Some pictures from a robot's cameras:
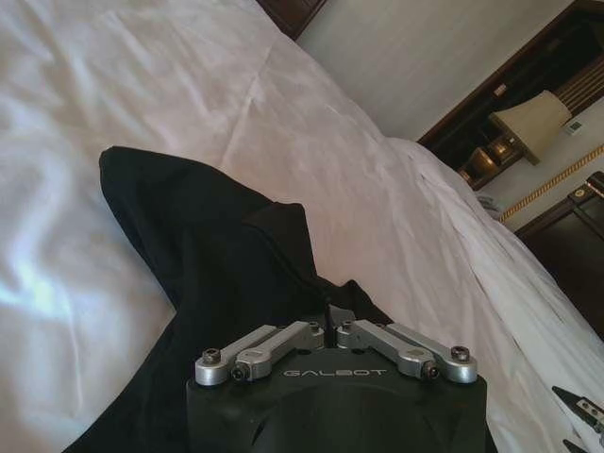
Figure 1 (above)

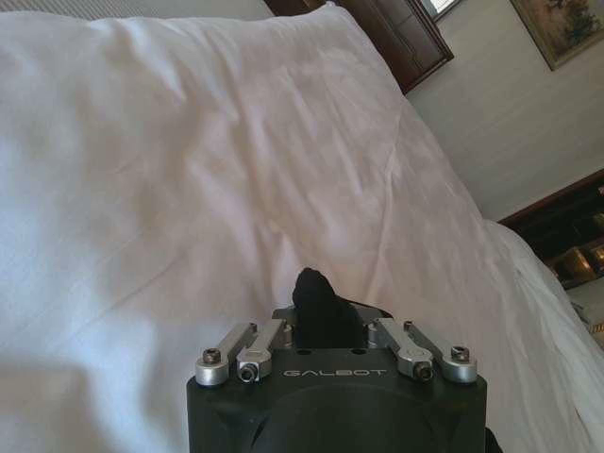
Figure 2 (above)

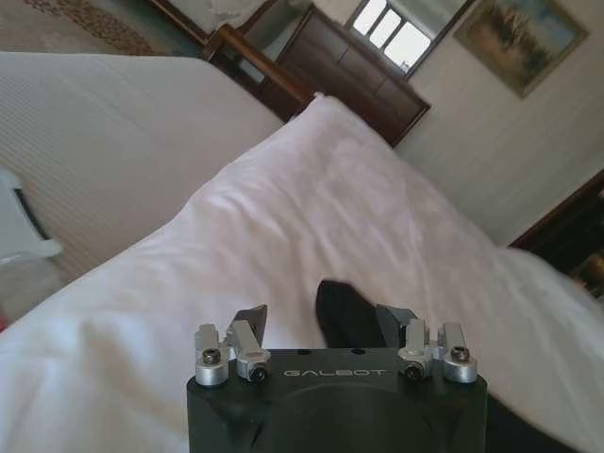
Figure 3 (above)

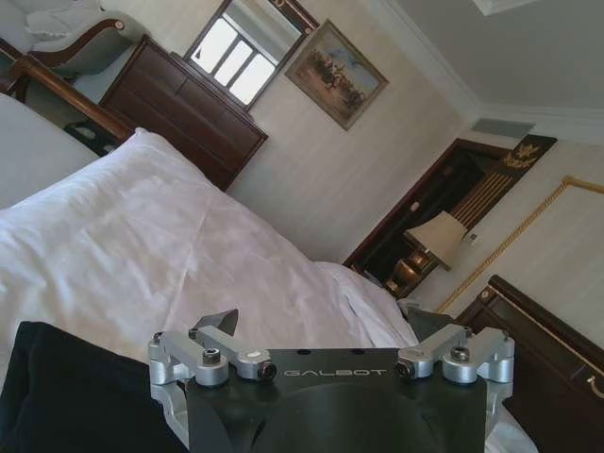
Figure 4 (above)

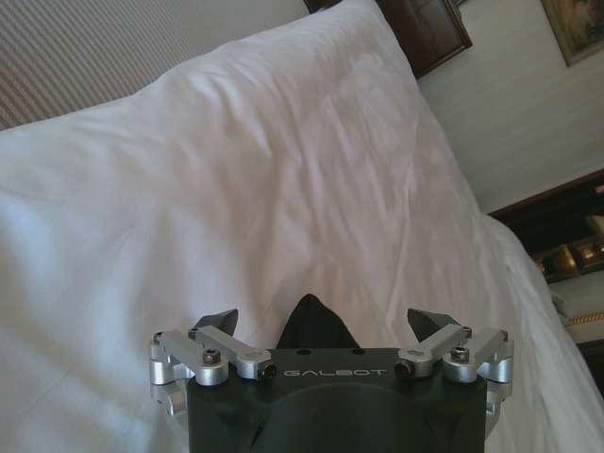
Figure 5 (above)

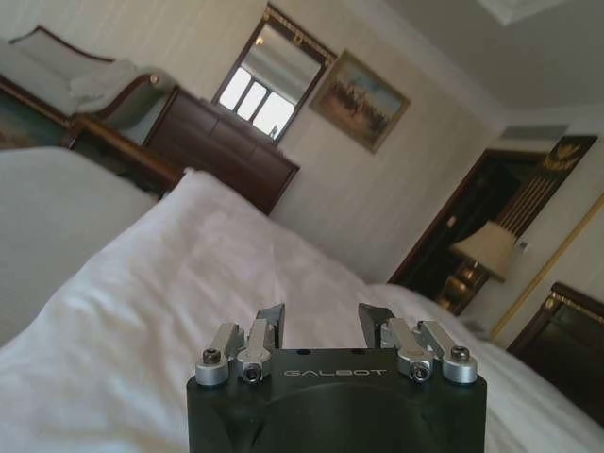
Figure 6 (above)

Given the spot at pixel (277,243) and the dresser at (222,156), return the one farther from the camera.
dresser at (222,156)
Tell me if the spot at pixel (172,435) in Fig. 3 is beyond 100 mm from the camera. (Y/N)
Y
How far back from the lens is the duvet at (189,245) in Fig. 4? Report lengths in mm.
934
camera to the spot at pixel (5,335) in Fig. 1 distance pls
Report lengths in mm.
186
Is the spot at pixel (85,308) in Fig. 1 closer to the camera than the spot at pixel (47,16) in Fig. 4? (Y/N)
Y
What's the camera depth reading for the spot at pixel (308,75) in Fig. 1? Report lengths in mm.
1077
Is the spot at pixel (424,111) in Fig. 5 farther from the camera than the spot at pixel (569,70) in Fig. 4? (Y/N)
N
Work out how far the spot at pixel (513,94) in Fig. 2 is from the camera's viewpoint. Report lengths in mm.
2917
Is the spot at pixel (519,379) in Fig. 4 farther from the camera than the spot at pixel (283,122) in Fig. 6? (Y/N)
N
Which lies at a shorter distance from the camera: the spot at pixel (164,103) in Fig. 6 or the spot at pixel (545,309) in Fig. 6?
spot at pixel (545,309) in Fig. 6
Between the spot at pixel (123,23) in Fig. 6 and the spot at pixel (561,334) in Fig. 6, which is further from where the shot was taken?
spot at pixel (123,23) in Fig. 6
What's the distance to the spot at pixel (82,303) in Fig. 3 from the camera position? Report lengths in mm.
228
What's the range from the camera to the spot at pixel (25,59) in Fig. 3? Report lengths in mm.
659
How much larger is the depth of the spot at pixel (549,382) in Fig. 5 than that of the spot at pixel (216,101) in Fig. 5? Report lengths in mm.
697
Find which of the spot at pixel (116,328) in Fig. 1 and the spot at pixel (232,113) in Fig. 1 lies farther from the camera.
spot at pixel (232,113) in Fig. 1
